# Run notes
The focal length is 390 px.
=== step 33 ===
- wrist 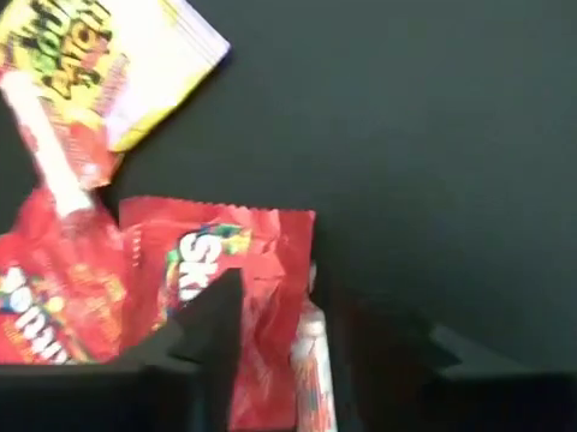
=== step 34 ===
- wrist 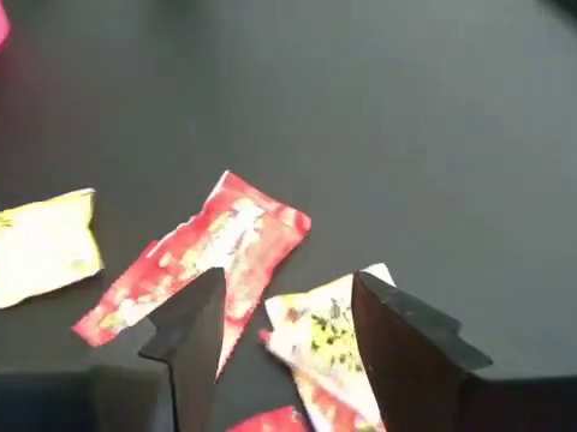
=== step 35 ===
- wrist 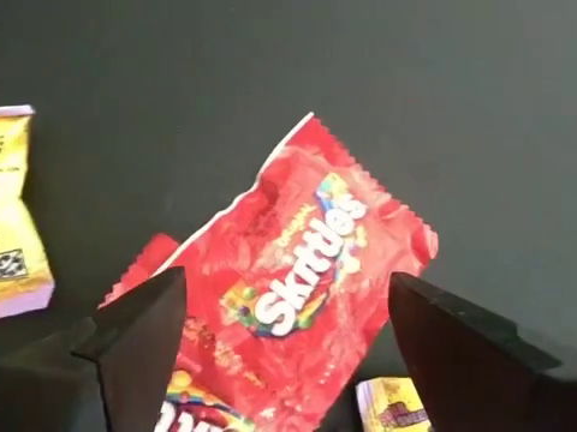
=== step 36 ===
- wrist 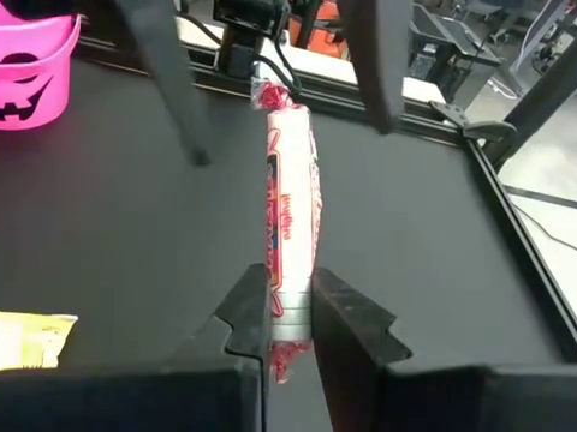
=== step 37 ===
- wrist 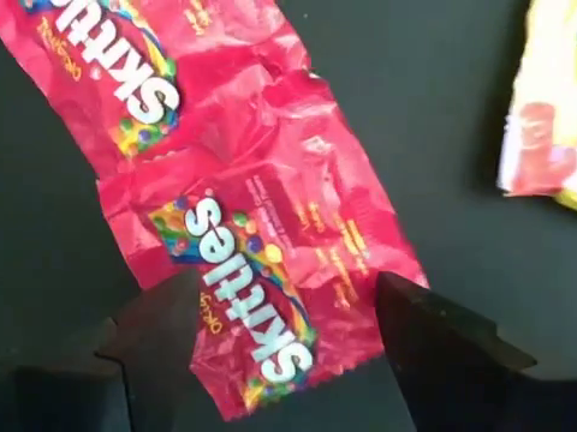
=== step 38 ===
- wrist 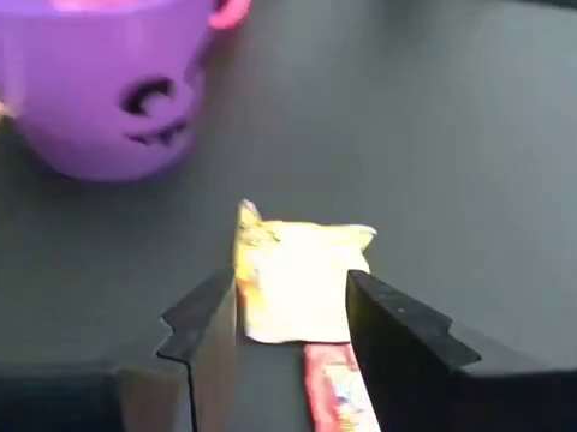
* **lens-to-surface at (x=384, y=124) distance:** 0.303 metres
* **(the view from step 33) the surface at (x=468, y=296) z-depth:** 0.122 metres
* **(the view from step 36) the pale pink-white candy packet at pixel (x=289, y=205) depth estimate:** 0.106 metres
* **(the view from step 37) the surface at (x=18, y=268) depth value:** 0.118 metres
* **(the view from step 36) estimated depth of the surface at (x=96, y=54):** 0.488 metres
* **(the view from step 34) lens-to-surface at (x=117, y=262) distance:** 0.239 metres
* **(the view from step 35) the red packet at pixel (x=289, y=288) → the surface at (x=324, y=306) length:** 0.014 metres
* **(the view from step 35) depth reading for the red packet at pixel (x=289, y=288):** 0.130 metres
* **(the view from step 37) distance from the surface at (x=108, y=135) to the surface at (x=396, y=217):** 0.089 metres
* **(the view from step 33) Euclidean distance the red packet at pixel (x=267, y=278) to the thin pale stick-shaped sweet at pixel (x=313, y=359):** 0.030 metres
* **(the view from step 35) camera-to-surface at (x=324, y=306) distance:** 0.133 metres
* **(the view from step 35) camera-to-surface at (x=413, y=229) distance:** 0.150 metres
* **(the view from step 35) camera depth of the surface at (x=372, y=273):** 0.140 metres
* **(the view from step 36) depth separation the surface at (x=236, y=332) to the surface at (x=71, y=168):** 0.299 metres
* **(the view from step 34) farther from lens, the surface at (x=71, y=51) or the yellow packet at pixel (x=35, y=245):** the surface at (x=71, y=51)
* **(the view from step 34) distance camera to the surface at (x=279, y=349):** 0.210 metres
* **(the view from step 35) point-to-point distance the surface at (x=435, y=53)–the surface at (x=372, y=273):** 0.102 metres
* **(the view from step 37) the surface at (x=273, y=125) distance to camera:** 0.108 metres
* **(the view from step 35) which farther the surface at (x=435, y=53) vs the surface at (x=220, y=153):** the surface at (x=435, y=53)
